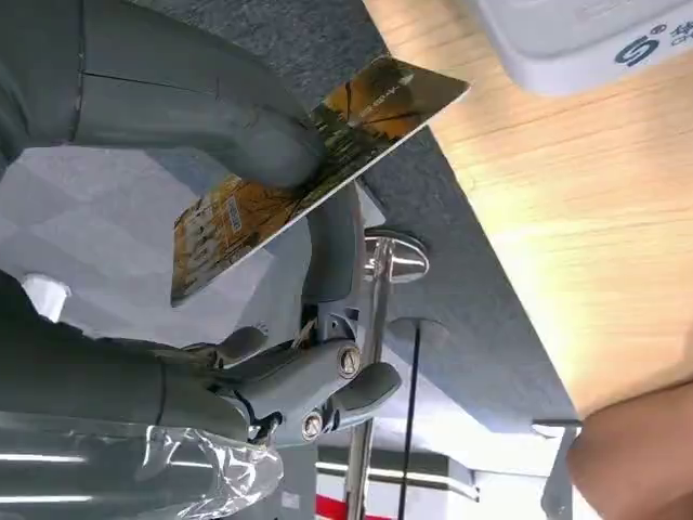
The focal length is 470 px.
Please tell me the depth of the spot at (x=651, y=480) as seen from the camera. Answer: Depth: 43.0 centimeters.
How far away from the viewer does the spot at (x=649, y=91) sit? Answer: The depth is 17.7 centimeters.
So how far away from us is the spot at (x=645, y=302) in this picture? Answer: Estimated at 29.9 centimeters.
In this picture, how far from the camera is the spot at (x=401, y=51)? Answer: It's about 17.2 centimeters away.
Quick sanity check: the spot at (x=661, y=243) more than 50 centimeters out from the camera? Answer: No.
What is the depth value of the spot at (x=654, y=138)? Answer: Around 19.4 centimeters.
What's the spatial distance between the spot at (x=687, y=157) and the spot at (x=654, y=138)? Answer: They're about 1.9 centimeters apart.
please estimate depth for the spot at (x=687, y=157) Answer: About 20.1 centimeters from the camera.
